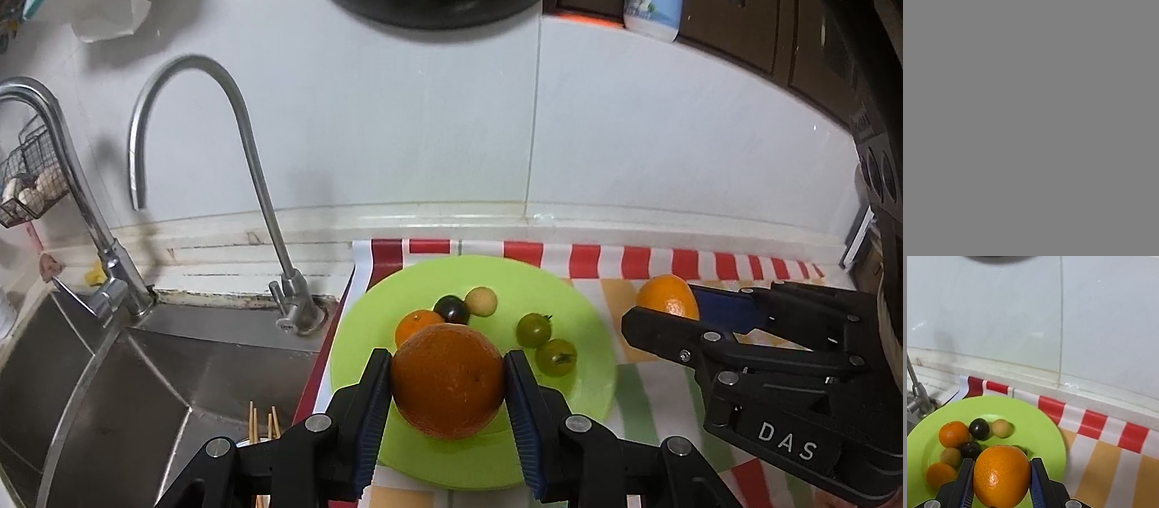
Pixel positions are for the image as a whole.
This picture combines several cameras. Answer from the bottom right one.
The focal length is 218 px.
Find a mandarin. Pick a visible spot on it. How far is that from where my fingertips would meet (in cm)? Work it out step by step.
Where the fingertips would meet: at (1004, 466), depth ≈ 12.9 cm
Mandarin: at (953, 434), depth ≈ 27.2 cm
Forward = object depth − fingertip depth = 27.2 − 12.9 = 14.3 cm
Right of the fingertips ≈ -6.3 cm
Down from the fingertips ≈ -0.1 cm
Straight-line distance = √(forward² + right² + down²) = √(14.3² + (-6.3)² + (-0.1)²) = 15.6 cm
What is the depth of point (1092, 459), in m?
0.261
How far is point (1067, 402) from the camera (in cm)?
31.1
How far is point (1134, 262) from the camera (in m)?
0.162
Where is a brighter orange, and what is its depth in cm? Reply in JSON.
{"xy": [1001, 472], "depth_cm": 9.8}
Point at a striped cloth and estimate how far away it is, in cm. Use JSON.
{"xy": [1157, 480], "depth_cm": 21.7}
